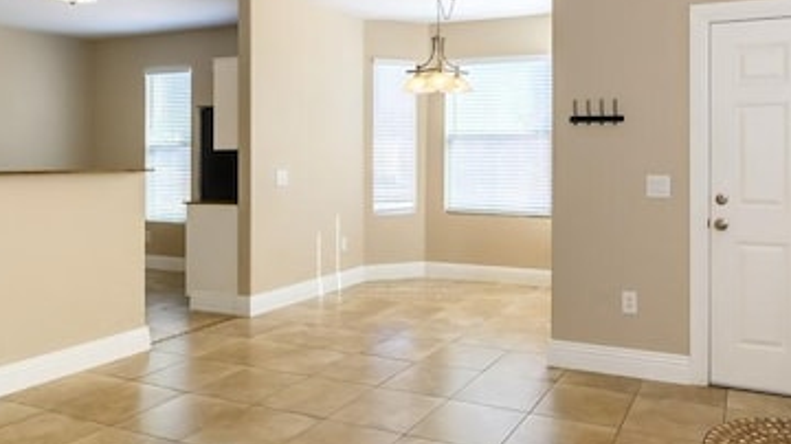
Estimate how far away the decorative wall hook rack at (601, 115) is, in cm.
383.8
